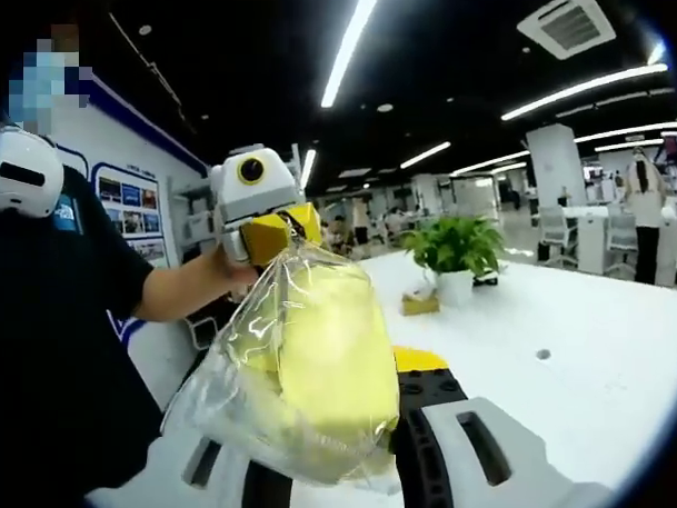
Query: Please report the distance between the lens and point 183,233. Give it in centimeters.
Result: 222
Query: What's the distance to point 453,185 from the camera position (centimeters)?
Result: 479
Query: the depth at point 398,53 (centimeters)?
Result: 174
